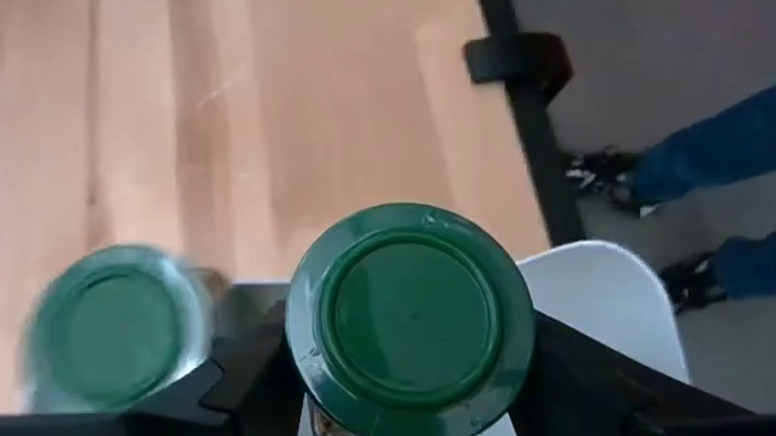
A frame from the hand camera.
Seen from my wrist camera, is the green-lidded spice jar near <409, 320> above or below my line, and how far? up by 0.6 inches
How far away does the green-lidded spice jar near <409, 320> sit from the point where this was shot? 3.1 inches
